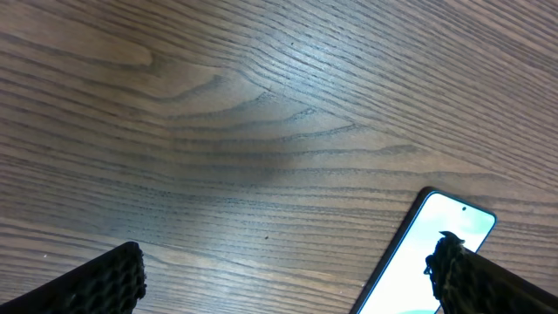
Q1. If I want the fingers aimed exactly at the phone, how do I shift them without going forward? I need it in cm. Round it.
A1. right 10 and down 14

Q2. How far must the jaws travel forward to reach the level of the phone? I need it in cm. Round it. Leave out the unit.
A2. 9

